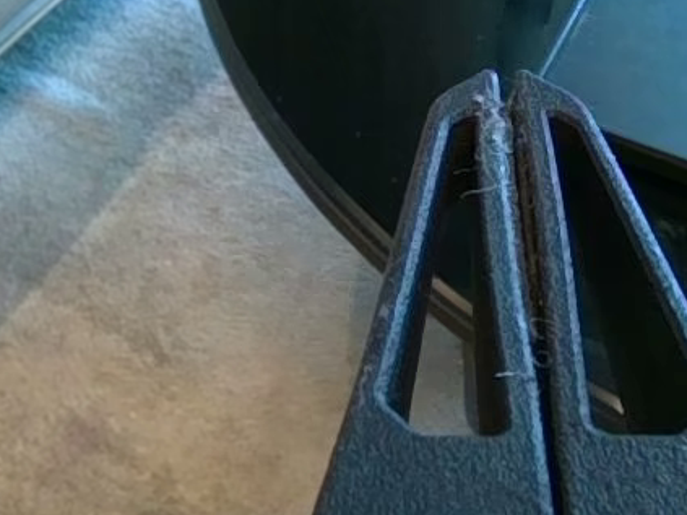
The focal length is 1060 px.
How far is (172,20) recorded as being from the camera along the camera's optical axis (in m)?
1.229

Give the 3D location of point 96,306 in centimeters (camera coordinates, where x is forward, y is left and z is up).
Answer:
(98.5, 22.3, -4.3)

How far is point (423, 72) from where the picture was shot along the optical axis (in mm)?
535

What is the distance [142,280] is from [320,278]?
0.166 meters

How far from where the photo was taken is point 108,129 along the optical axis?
1.125m

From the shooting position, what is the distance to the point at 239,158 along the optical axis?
1.101 meters

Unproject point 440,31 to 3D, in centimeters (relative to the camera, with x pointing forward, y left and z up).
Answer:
(55.6, -5.2, 12.0)

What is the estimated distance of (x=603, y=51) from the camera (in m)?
0.548

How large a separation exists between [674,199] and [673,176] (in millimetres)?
11

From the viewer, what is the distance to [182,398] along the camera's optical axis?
0.928m

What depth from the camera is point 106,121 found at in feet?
3.714

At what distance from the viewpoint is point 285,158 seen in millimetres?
505

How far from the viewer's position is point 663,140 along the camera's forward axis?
0.509 metres

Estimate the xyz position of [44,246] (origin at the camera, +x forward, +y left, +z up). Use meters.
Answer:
(1.029, 0.282, 0.012)
